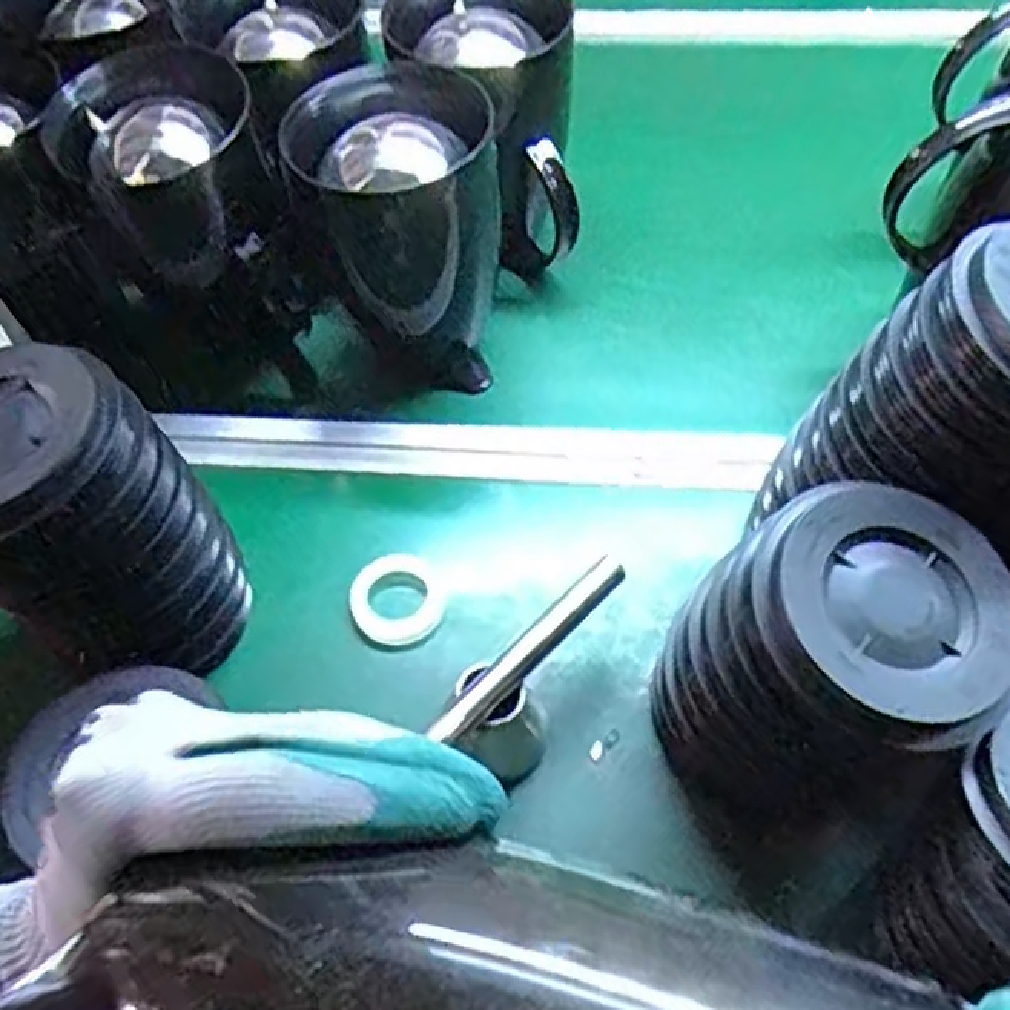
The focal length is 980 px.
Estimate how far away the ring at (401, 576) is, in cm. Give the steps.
Edge pixels: (348, 602), (446, 602)
Real size ~ 6.1 cm
Size in the image = 446 - 348 = 98 px
Distance = focal length * real size / size in the image = 980 * 6.1 / 98 = 61.0 cm
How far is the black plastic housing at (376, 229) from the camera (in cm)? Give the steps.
Edge pixels: (414, 62), (416, 377)
Real size ~ 21.8 cm
Size in the image = sqrt((416 - 414)**2 + (377 - 62)**2) = 315 px
Distance = focal length * real size / size in the image = 980 * 21.8 / 315 = 67.8 cm
